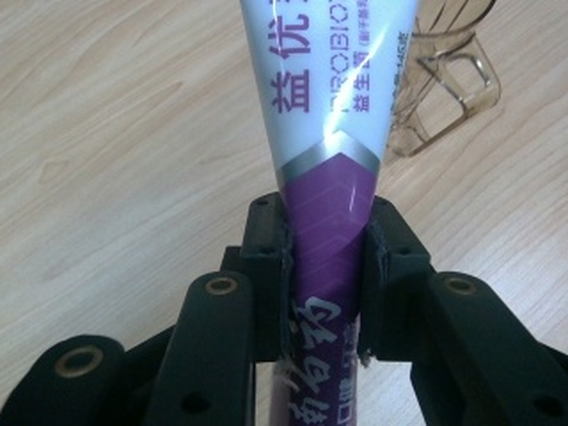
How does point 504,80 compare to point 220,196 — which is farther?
point 504,80

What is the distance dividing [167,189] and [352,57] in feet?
0.64

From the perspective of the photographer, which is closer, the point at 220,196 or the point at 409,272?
the point at 409,272

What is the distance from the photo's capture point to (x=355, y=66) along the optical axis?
2.97 inches

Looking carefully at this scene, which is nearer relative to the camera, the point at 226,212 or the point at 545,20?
the point at 226,212

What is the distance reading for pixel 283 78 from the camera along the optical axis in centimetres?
7.6

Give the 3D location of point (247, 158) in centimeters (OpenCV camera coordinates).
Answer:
(-2.4, -3.6, 25.4)

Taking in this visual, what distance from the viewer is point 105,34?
276mm

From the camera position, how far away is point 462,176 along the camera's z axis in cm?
25.5

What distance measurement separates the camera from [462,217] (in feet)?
0.81

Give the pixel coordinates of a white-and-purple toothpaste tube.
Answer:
[332, 178]

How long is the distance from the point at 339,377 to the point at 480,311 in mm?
40

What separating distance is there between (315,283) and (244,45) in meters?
0.24

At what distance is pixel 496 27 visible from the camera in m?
0.29

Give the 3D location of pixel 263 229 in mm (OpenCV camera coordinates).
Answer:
(-5, 4, 86)

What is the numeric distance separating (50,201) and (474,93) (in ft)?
0.82

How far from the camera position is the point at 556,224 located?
24.8 centimetres

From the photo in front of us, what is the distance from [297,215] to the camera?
8.4 centimetres
